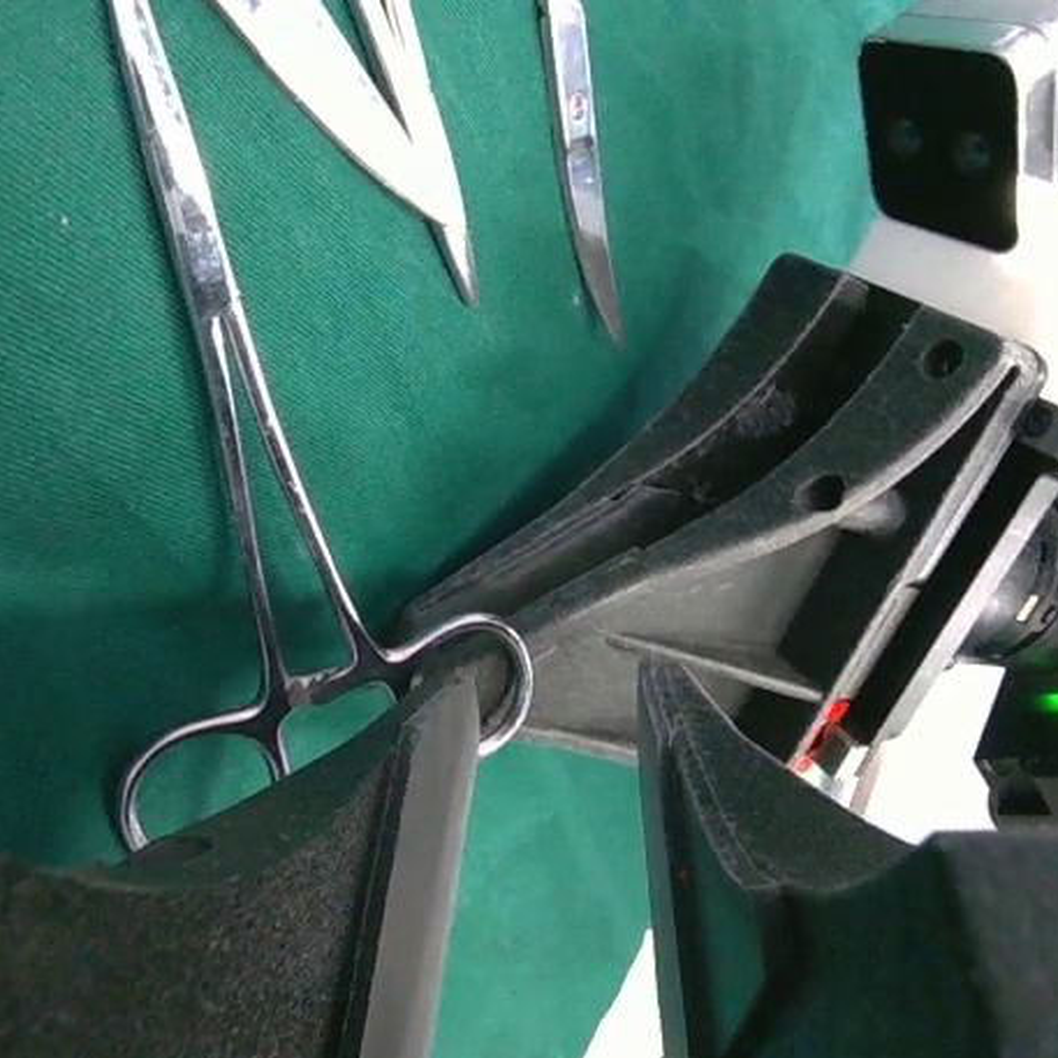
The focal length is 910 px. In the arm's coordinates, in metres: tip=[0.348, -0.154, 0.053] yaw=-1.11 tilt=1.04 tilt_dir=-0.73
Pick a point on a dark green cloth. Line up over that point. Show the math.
Dark green cloth: at (47, 591)
Going straight down, the gripper lands at: (488, 654)
Error right in the picture ~ -0.054 m
Error up in the picture ~ 0.035 m
Picture right, in the arm's axes = (cos(yaw), sin(yaw)) = (cos(-1.11), sin(-1.11)) = (0.445, -0.896)
Picture up, in the arm's axes = (-sin(yaw), cos(yaw)) = (0.896, 0.445)
Move = error right * picture right + error up * picture up = -0.054 * (0.445, -0.896) + 0.035 * (0.896, 0.445) = (0.007, 0.064) m
New position = tip + move = (0.348, -0.154) + (0.007, 0.064) = (0.355, -0.090) m
Distance to move = sqrt(0.007**2 + 0.064**2) = 0.064 m
Lined up already (within 0.02 m)? 0.064 >= 0.02, so no
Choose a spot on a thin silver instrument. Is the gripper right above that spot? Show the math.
Thin silver instrument: at (170, 151)
Going straight down, the gripper lands at: (488, 654)
Error right in the picture ~ -0.027 m
Error up in the picture ~ 0.081 m
Picture right, in the arm's axes = (cos(yaw), sin(yaw)) = (cos(-1.11), sin(-1.11)) = (0.445, -0.896)
Picture up, in the arm's axes = (-sin(yaw), cos(yaw)) = (0.896, 0.445)
Move = error right * picture right + error up * picture up = -0.027 * (0.445, -0.896) + 0.081 * (0.896, 0.445) = (0.061, 0.060) m
New position = tip + move = (0.348, -0.154) + (0.061, 0.060) = (0.409, -0.094) m
Distance to move = sqrt(0.061**2 + 0.060**2) = 0.086 m
Lined up (within 0.02 m)? 0.086 >= 0.02, so no
